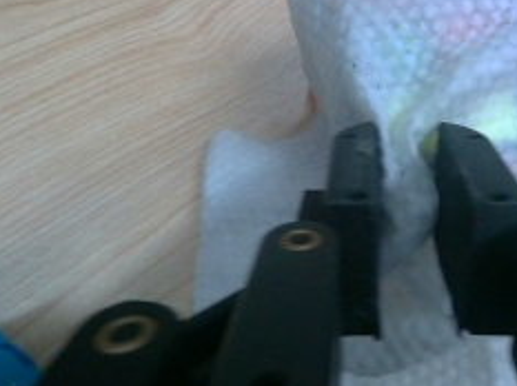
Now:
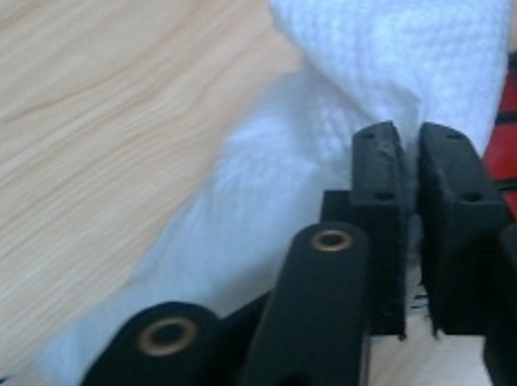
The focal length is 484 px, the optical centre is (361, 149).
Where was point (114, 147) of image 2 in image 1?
[107, 59]
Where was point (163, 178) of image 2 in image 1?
[158, 100]
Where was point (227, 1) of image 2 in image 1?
out of view
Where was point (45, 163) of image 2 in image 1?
[27, 64]
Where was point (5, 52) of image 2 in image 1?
out of view
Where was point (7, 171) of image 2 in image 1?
out of view
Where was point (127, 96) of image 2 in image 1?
[126, 7]
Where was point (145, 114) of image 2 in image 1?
[145, 29]
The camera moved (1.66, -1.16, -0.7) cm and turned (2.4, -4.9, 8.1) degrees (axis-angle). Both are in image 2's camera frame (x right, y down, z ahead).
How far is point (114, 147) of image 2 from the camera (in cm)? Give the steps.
Same point in image 1: (107, 59)
Lens distortion: small
With the camera's turn undone = (107, 59) rotated by (-2.4, 4.9, -8.1) degrees = (151, 115)
Disparity in x = 151 − 114 = 37 px
Pixels from centre = 151 − 361 = -210 px
Depth = (focal length × move right − pixels from centre × move ahead) ÷ disparity = (484 × 1.66 − (-210) × (-0.7)) ÷ 37 = (803.44 − 147) ÷ 37 = 656.44 ÷ 37 = 17.7 cm
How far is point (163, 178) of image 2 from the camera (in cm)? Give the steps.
Same point in image 1: (158, 100)
Lens distortion: small
With the camera's turn undone = (158, 100) rotated by (-2.4, 4.9, -8.1) degrees = (202, 147)
Disparity in x = 202 − 163 = 39 px
Pixels from centre = 202 − 361 = -159 px
Depth = (focal length × move right − pixels from centre × move ahead) ÷ disparity = (484 × 1.66 − (-159) × (-0.7)) ÷ 39 = (803.44 − 111.3) ÷ 39 = 692.14 ÷ 39 = 17.7 cm
